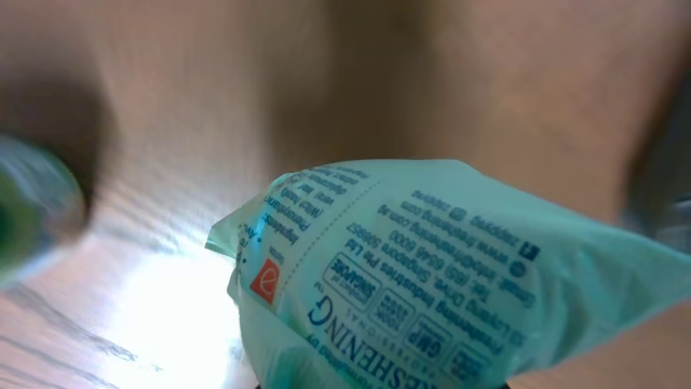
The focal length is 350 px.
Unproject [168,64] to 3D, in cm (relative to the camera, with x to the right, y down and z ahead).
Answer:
(-9.4, -6.8, 18.2)

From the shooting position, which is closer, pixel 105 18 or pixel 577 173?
pixel 105 18

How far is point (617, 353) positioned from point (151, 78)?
1.255 ft

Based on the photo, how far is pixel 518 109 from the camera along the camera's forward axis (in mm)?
235

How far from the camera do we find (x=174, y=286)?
0.638 ft

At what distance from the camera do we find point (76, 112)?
17.5 centimetres

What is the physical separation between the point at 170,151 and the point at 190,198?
27 millimetres

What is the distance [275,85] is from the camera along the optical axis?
0.20 m

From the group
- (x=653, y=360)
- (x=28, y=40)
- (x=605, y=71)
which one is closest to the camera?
(x=28, y=40)

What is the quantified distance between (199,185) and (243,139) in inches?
1.36

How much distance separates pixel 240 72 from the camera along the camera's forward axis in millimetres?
191

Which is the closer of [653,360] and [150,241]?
[150,241]

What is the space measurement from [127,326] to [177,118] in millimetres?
117

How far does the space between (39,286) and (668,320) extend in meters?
0.44

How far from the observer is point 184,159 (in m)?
0.19

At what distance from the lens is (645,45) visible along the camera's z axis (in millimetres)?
254

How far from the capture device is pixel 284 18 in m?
0.19

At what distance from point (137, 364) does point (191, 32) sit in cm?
18.4

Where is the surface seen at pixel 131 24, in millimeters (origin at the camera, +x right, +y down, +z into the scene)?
(-110, -87, 177)

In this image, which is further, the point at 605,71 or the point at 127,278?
the point at 605,71

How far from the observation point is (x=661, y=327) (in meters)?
0.29

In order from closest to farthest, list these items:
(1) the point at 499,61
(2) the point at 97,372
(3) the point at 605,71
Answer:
(2) the point at 97,372 < (1) the point at 499,61 < (3) the point at 605,71

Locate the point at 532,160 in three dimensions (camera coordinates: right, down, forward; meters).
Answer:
(0.128, -0.024, 0.241)
